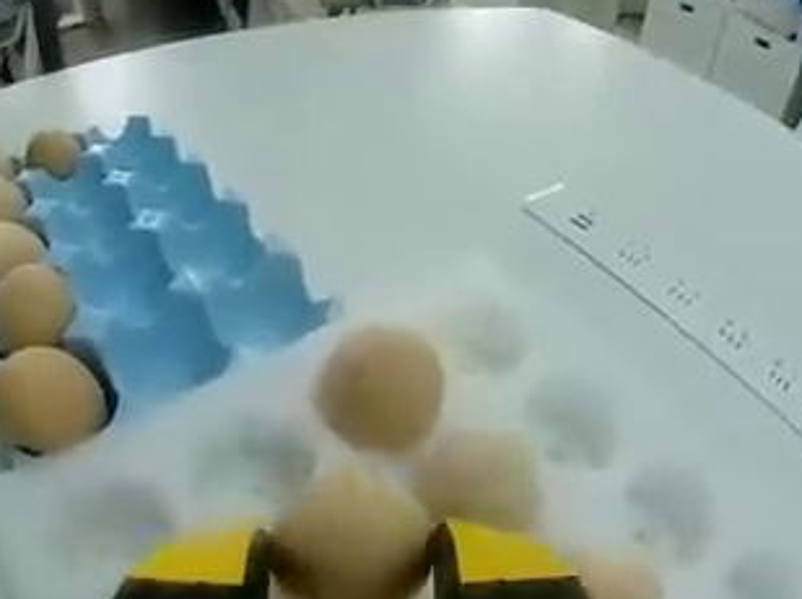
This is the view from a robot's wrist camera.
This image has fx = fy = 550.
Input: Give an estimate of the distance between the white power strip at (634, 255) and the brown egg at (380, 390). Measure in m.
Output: 0.229
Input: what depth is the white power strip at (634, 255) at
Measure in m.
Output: 0.314
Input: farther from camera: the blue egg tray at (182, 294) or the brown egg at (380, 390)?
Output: blue egg tray
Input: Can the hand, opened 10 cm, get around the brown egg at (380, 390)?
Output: Yes.
